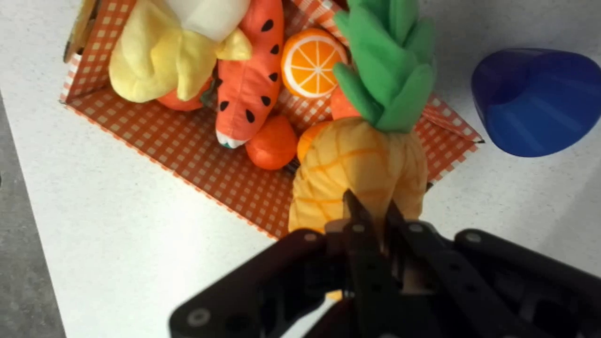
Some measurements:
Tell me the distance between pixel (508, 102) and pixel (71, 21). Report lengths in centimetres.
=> Somewhere around 39.1 cm.
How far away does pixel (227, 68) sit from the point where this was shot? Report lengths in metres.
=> I'd estimate 0.280 m.
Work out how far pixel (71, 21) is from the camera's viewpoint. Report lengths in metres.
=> Somewhere near 0.326 m.
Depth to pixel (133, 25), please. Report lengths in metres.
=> Estimated at 0.208 m.
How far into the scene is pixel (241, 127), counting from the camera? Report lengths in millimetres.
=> 284 mm or so.
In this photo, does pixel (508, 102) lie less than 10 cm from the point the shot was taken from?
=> Nope
